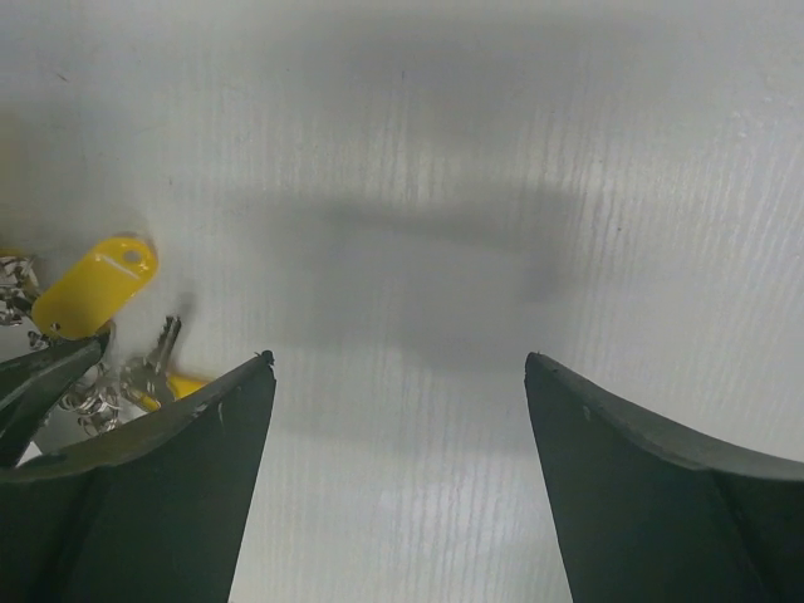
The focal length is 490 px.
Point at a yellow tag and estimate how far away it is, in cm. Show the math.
Location: (118, 266)
Opposite edges: (45, 334), (145, 243)
Span in pixels = sqrt((145 - 45)^2 + (334 - 243)^2) = 135 px
Real span ≈ 4.8 cm
Distance = focal length * real span / span in pixels = 490 * 4.8 / 135 = 17.4 cm
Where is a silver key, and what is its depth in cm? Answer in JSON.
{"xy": [143, 376], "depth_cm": 19.3}
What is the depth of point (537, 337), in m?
0.171
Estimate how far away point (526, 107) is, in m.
0.151
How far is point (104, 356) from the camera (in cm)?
19.4
